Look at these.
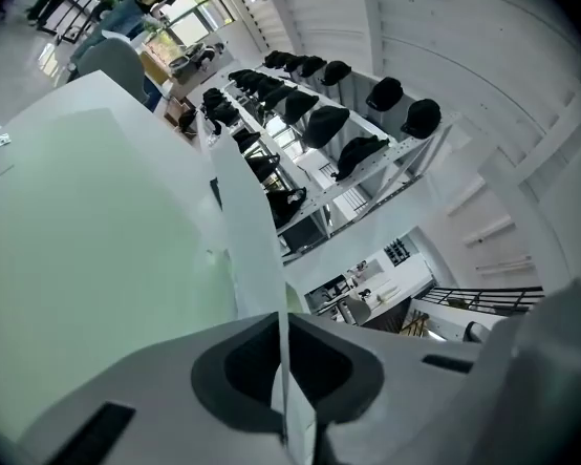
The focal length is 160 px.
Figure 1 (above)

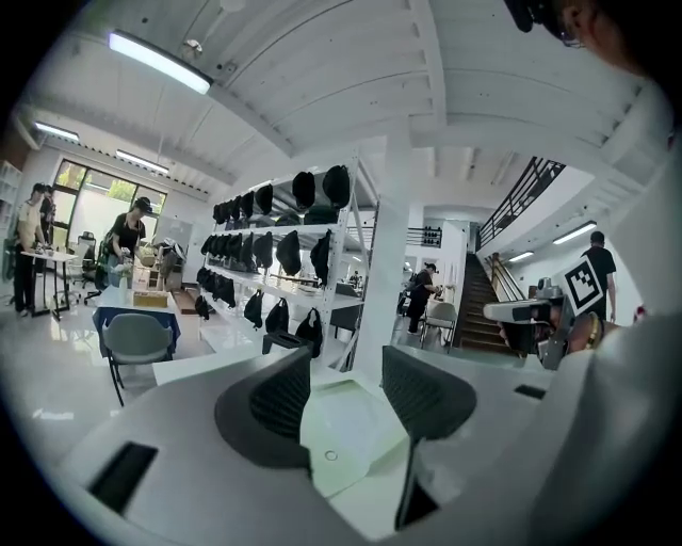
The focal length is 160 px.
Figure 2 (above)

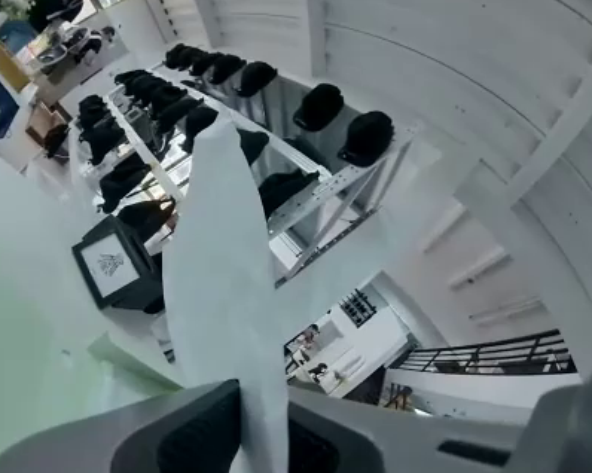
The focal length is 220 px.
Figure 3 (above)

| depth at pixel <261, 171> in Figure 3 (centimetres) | 115.9 |
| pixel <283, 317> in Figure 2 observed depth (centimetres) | 85.7 |
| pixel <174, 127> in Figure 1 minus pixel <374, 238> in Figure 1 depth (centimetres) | 101.2 |
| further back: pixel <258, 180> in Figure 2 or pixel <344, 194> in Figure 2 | pixel <258, 180> in Figure 2 |
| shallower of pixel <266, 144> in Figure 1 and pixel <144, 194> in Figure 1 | pixel <144, 194> in Figure 1 |
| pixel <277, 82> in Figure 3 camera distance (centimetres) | 119.3 |
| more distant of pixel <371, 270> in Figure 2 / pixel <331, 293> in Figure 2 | pixel <371, 270> in Figure 2 |
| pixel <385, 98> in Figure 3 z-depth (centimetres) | 184.9 |
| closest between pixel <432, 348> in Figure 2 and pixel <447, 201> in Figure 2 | pixel <432, 348> in Figure 2 |
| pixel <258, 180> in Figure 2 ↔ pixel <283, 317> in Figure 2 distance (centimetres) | 278.1 |
